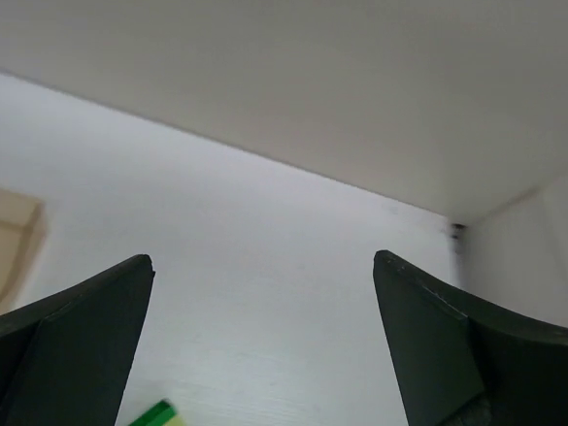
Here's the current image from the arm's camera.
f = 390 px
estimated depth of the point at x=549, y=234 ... 53.5 cm
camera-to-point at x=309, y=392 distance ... 45.4 cm
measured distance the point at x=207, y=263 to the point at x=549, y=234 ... 46.9 cm
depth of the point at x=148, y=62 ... 46.9 cm
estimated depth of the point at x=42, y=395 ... 7.8 cm
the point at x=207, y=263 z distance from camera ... 48.8 cm
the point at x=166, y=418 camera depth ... 35.5 cm
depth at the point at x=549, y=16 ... 38.7 cm
